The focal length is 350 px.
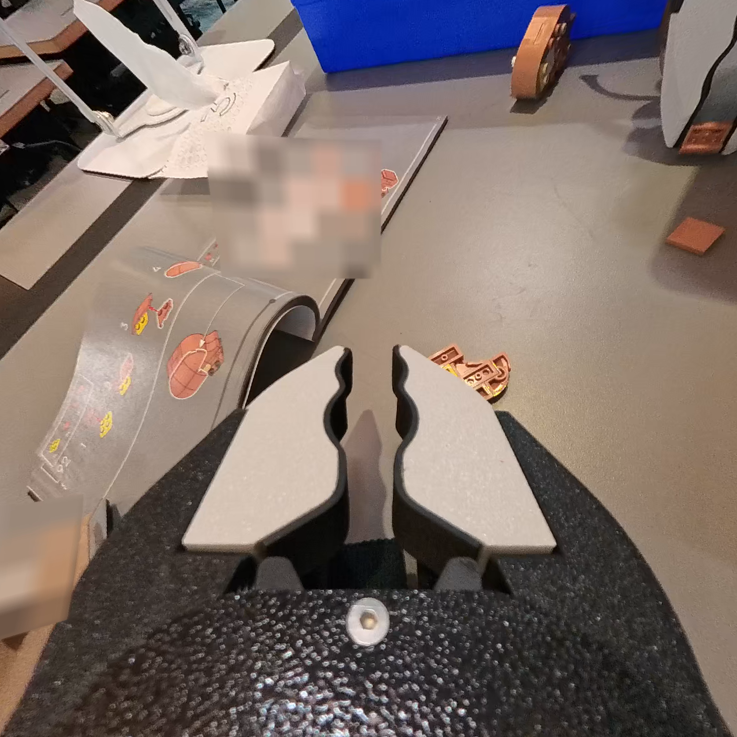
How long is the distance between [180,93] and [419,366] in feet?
1.31

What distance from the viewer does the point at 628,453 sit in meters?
0.13

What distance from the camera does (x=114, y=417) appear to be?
0.661 feet

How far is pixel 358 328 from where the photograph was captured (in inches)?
7.84

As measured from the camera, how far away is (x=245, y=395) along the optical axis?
0.17 metres

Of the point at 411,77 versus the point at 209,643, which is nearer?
the point at 209,643

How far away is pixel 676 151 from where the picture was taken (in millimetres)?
192

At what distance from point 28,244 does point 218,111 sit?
238mm

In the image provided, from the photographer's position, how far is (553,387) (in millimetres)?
154

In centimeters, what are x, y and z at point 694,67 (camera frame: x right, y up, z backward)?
(14.7, 13.5, -16.3)

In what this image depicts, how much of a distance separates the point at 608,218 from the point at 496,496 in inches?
7.20

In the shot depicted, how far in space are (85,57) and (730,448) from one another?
6.618ft

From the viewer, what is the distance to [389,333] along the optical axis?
19.1 cm

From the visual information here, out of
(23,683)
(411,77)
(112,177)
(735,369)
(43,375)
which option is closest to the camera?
(735,369)

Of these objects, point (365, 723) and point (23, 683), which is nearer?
point (365, 723)

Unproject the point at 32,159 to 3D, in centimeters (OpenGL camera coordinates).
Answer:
(-112.4, 68.9, -123.3)

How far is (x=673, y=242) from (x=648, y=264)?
15 mm

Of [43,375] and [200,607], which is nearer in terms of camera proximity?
[200,607]

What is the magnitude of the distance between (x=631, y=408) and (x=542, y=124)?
0.638 feet

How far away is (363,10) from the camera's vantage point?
0.29 meters

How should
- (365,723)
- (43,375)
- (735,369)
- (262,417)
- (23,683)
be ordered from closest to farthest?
1. (365,723)
2. (262,417)
3. (735,369)
4. (23,683)
5. (43,375)

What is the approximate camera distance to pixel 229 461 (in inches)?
3.06

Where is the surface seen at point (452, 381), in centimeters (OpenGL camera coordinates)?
(2.5, -0.5, -10.5)
